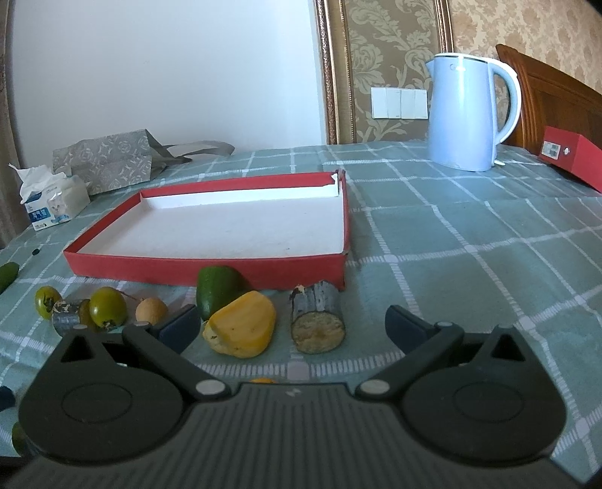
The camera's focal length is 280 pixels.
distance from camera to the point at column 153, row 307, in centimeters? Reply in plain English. Seen from the camera, the point at column 153, row 307 lies at a depth of 18.9 centimeters.
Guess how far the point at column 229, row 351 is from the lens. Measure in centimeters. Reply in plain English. In camera coordinates, the point at column 229, row 351 has a depth of 16.1 centimeters.
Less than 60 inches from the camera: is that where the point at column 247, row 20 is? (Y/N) Y.
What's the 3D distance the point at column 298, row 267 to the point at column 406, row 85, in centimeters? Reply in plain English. The point at column 298, row 267 and the point at column 406, row 85 are 70.7 centimeters apart.
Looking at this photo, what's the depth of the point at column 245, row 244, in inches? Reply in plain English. From the viewpoint of this photo, the point at column 245, row 244 is 11.4 inches away.
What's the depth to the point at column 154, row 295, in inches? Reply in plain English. The point at column 154, row 295 sits 9.0 inches from the camera.
